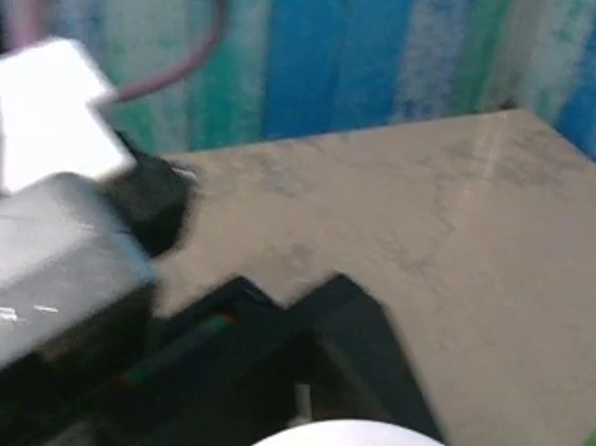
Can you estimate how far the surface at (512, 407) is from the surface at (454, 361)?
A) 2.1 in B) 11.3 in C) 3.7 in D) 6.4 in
A
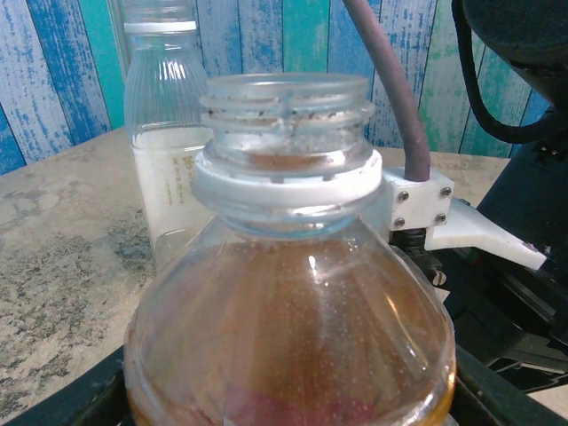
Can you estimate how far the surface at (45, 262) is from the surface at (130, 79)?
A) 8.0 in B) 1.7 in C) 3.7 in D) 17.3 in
A
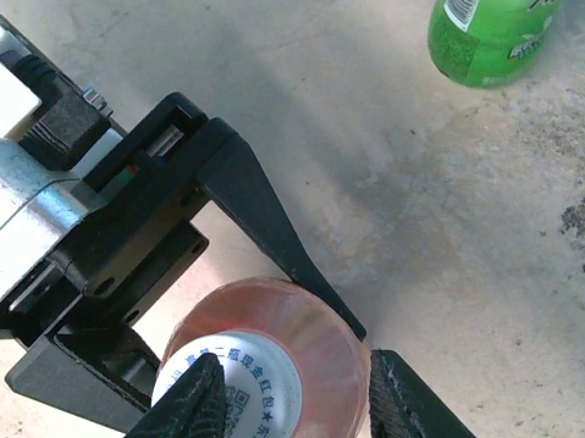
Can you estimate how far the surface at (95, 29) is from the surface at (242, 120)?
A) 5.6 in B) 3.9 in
A
